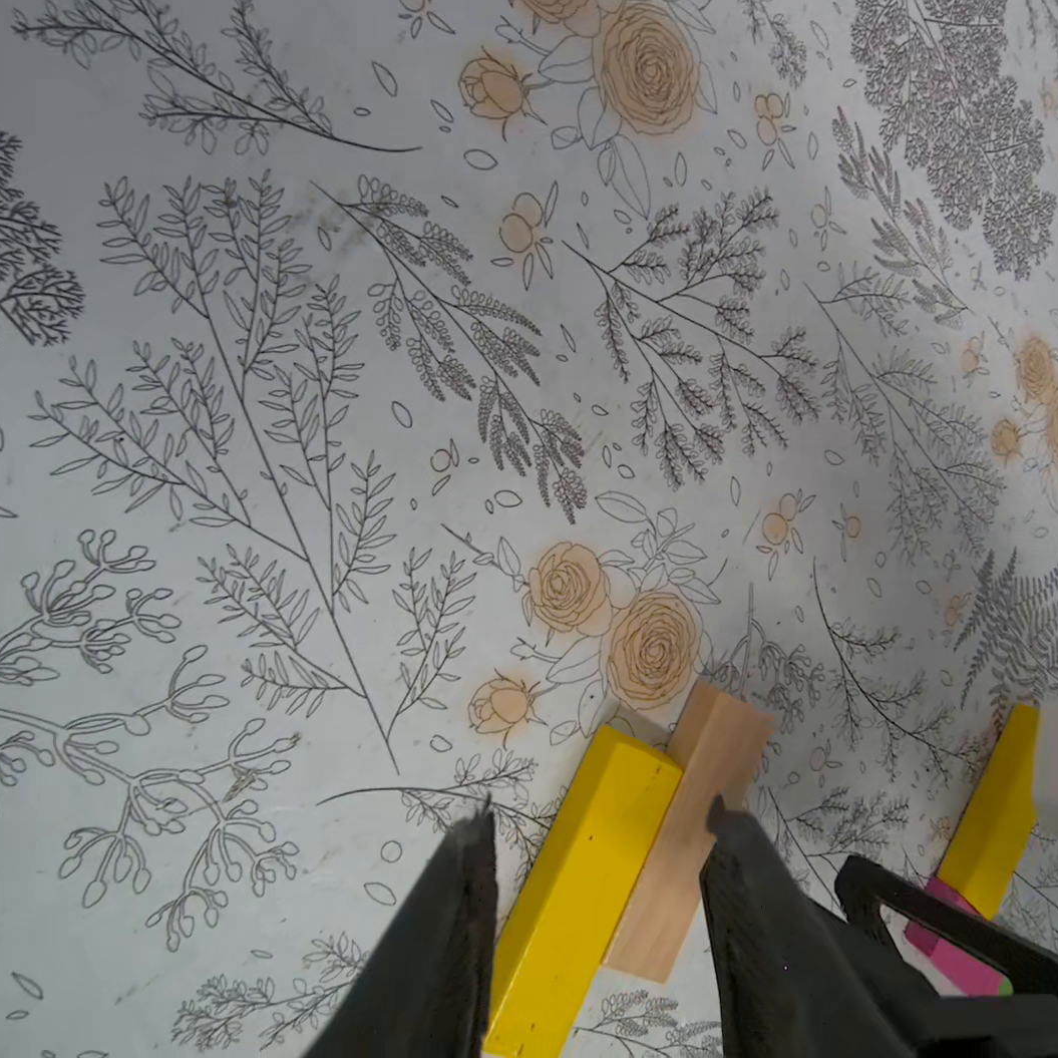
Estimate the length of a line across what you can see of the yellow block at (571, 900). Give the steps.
True span ≈ 3.3 cm
Endpoints: (527, 880), (618, 921)
Apparent span = √((618 - 527)² + (921 - 880)²) = 100 px
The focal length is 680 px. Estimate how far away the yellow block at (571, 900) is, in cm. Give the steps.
Distance from the camera = focal length · true span / apparent span = 680 · 3.3 / 100 = 22.4 cm
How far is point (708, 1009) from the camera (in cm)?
6.4
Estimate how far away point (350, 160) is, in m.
0.181
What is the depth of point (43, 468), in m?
0.154
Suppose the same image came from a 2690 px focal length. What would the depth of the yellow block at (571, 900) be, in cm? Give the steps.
Distance from the camera = focal length · true span / apparent span = 2690 · 3.3 / 100 = 88.8 cm
